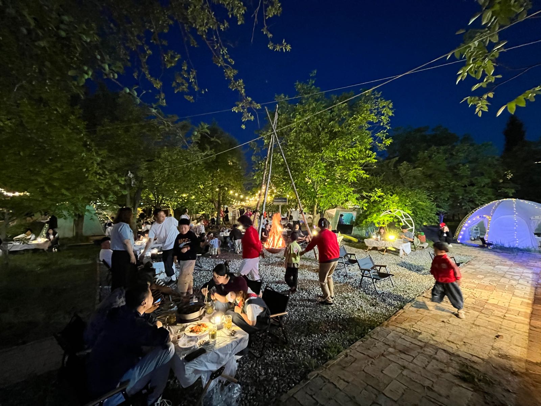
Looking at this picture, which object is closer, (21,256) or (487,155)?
(21,256)

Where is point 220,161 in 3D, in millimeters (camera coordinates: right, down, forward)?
(-4563, -3821, 21297)

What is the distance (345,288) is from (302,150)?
331 inches

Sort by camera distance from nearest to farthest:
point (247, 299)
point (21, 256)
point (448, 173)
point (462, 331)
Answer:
point (247, 299), point (462, 331), point (21, 256), point (448, 173)

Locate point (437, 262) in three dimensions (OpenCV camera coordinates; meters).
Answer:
(3.97, 1.41, 5.54)

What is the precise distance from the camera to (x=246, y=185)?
2298 cm

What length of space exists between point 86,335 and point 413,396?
167 inches

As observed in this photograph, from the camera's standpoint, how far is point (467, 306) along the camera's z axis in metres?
5.75

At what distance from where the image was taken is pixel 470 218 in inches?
596

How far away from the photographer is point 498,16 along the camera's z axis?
2119mm

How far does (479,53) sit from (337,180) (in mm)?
11043

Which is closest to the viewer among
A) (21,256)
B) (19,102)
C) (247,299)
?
(247,299)

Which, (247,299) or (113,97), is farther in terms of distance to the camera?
(113,97)

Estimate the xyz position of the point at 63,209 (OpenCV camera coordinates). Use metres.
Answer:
(-6.84, 0.23, 7.68)

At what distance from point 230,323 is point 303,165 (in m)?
11.3

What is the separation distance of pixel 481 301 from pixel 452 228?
23484 millimetres

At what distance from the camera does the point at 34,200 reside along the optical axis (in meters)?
6.77

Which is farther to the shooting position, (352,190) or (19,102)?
(352,190)

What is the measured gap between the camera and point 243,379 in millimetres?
3271

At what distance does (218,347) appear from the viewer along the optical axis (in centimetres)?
260

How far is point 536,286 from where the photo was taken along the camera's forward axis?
23.2 ft

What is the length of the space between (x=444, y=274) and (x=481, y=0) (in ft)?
17.1

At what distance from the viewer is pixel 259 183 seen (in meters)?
14.6
